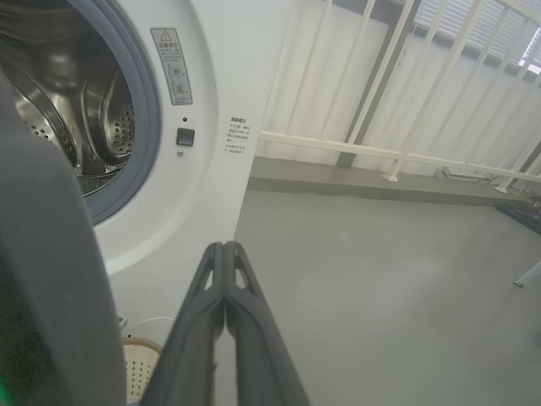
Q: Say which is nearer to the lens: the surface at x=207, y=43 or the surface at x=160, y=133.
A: the surface at x=207, y=43
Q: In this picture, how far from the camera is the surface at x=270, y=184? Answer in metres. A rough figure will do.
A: 1.4 m
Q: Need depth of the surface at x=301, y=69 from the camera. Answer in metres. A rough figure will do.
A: 1.2 m
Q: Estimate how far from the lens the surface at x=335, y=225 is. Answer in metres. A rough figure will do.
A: 1.2 m
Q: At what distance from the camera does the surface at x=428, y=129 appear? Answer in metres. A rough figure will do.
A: 1.6 m
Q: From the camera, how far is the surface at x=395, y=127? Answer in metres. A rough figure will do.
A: 1.5 m
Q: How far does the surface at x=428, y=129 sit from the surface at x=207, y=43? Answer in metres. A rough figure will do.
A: 1.6 m
